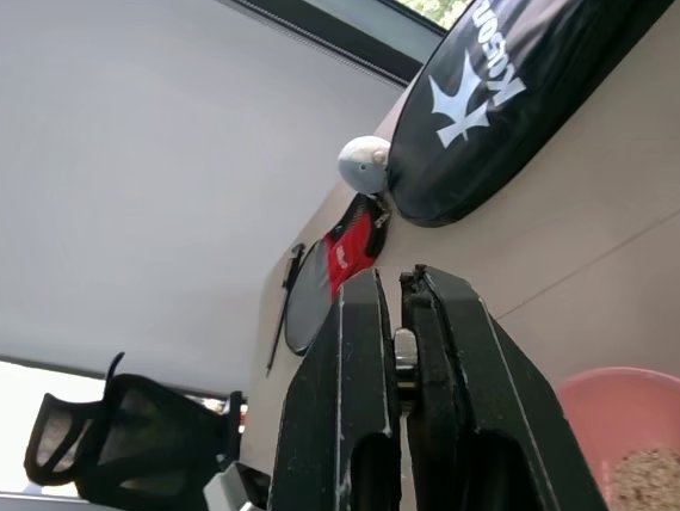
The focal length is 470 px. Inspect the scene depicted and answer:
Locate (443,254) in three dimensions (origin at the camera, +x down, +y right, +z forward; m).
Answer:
(-0.001, 0.102, 0.463)

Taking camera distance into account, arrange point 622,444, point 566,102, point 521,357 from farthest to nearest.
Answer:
point 566,102
point 622,444
point 521,357

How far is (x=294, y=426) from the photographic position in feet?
0.204

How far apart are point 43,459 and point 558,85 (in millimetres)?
1407

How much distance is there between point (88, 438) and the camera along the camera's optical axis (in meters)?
1.224

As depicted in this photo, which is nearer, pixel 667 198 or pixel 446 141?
pixel 667 198

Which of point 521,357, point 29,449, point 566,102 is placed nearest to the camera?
point 521,357

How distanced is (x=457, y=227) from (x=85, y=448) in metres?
1.210

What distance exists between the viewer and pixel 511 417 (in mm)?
60

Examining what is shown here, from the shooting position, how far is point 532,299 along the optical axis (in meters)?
0.339

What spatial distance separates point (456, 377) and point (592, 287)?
274mm

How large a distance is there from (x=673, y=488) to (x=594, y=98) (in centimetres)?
25.8

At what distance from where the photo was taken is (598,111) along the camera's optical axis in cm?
33.2

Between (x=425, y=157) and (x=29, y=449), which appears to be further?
(x=29, y=449)

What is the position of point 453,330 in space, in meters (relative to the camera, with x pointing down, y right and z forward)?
(0.011, 0.017, 0.072)

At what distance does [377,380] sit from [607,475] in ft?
0.762

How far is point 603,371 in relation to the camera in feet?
0.717

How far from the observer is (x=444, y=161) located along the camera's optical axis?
17.45 inches

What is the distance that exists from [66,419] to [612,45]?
135.5 cm

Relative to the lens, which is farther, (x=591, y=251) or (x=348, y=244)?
(x=348, y=244)

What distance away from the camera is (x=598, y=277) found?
295 millimetres

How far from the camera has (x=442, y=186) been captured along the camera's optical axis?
0.445m

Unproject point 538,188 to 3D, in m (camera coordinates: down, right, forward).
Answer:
(-0.054, 0.157, 0.369)
